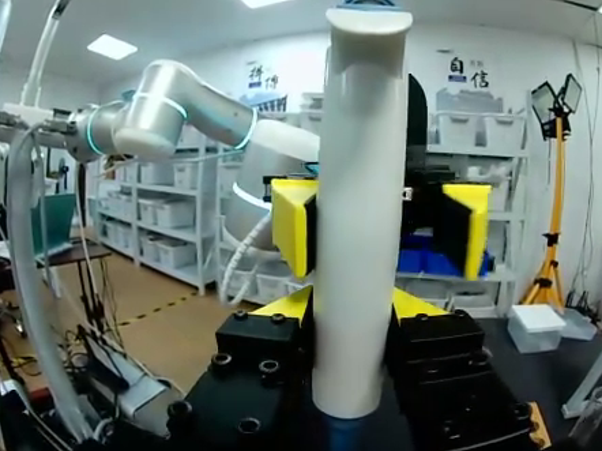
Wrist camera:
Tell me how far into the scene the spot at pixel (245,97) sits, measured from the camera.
277.2 centimeters.

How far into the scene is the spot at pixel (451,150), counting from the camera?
158.0 centimeters.

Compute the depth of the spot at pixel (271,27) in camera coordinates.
242.1 centimeters.

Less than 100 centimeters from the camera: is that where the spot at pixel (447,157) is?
Nope.

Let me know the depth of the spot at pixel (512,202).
172.7 centimeters.

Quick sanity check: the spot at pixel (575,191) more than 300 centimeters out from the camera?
Nope.

